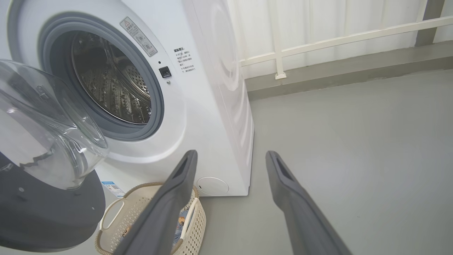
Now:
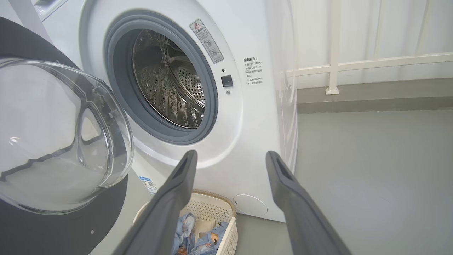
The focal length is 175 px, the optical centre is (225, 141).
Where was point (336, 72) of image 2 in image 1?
[281, 58]
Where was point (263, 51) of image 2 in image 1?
[188, 41]
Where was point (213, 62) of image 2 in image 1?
[149, 56]
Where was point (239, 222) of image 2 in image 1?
[206, 204]
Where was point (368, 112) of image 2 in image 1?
[312, 91]
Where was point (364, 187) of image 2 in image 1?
[310, 154]
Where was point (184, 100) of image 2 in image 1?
[138, 99]
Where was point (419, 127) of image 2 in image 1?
[353, 98]
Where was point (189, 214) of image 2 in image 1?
hidden
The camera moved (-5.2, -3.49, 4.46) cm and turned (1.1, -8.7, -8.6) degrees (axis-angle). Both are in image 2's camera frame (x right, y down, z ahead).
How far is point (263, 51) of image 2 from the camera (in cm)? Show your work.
In image 1: (188, 41)
Lens distortion: small
Without the rotation = (188, 41) rotated by (-1.1, 8.7, 8.6) degrees = (230, 44)
Disparity in x = 230 - 263 = -33 px
Pixels from centre = 230 - 225 = 5 px
Depth = (focal length × move right - pixels from centre × move ahead) / disparity = (175 × (-5.2) - 5 × 4.46) / (-33) = (-910 - 22.3) / (-33) = -932.3 / (-33) = 28.3 cm
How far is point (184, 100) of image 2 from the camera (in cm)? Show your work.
In image 1: (138, 99)
Lens distortion: small
Without the rotation = (138, 99) rotated by (-1.1, 8.7, 8.6) degrees = (176, 95)
Disparity in x = 176 - 184 = -8 px, too small to triangulate
Depth by eye ≈ 73.4 cm
